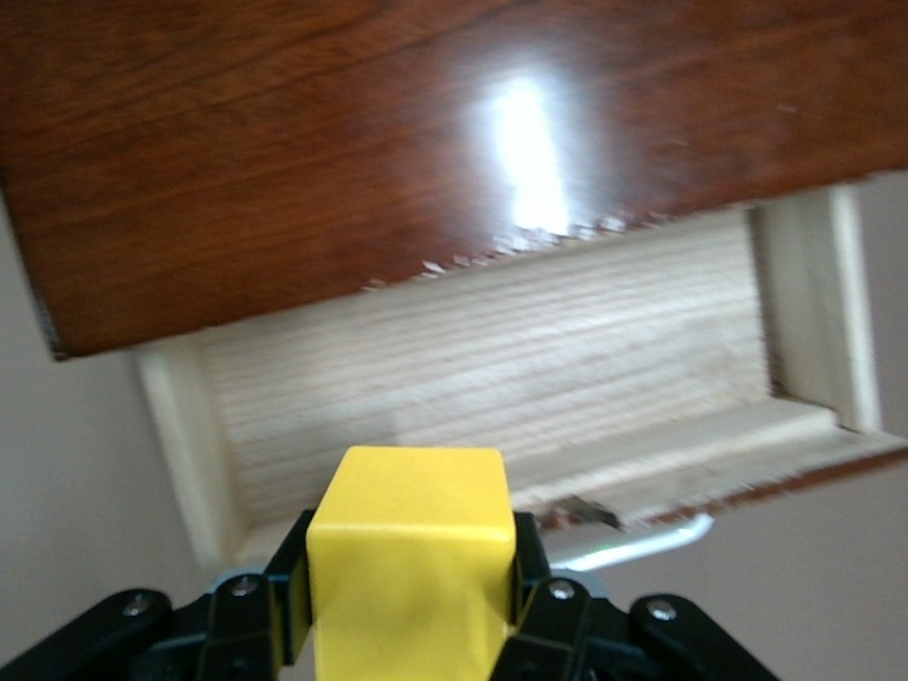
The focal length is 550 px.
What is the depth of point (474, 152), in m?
0.199
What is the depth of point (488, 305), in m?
0.289
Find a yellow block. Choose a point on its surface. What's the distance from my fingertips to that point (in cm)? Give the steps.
Where the fingertips would meet: pixel (421, 542), depth ≈ 16.4 cm
Yellow block: pixel (412, 539), depth ≈ 12.9 cm
Ahead = object depth - fingertip depth = 12.9 - 16.4 = -3.5 cm
Right of the fingertips ≈ 0.0 cm
Down from the fingertips ≈ -1.3 cm
Distance = sqrt(ahead^2 + right^2 + down^2) = sqrt((-3.5)^2 + 0.0^2 + (-1.3)^2) = 3.7 cm
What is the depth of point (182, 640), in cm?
10.6
